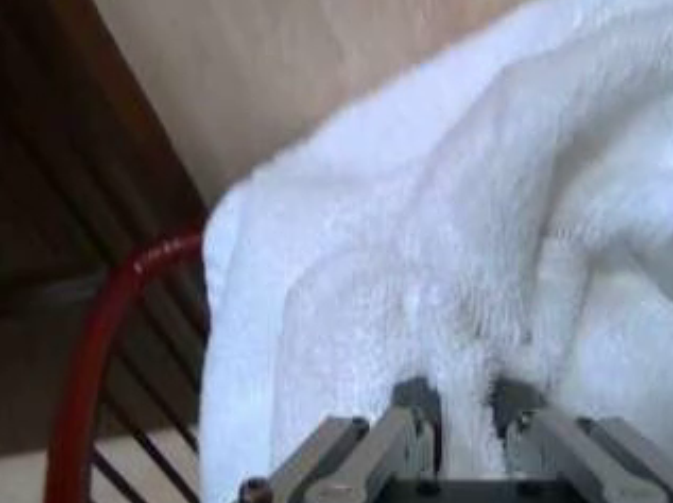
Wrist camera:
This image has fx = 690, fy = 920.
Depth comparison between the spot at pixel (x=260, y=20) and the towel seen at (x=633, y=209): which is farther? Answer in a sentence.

Seen from the camera, of the spot at pixel (x=260, y=20) and the towel seen at (x=633, y=209) the further one is the spot at pixel (x=260, y=20).

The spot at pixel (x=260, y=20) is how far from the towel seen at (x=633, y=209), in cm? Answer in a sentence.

The towel seen at (x=633, y=209) and the spot at pixel (x=260, y=20) are 17.0 centimetres apart.

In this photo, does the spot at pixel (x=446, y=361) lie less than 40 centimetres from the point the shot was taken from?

Yes.

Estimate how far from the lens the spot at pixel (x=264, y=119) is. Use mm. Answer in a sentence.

The spot at pixel (x=264, y=119) has a depth from the camera of 329 millimetres.

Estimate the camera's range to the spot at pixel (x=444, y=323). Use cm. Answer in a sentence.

The spot at pixel (x=444, y=323) lies at roughly 19.4 centimetres from the camera.

